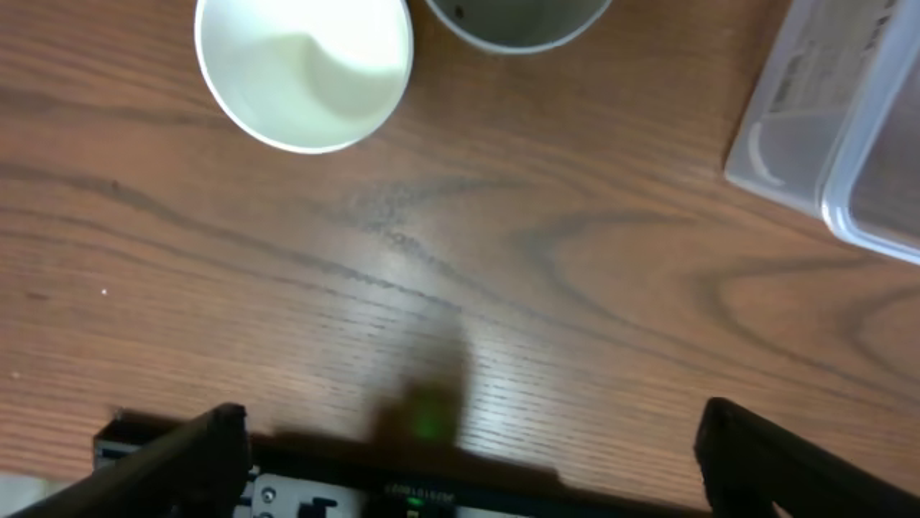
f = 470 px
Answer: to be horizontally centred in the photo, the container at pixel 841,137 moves left.
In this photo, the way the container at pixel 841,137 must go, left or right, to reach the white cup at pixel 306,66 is left.
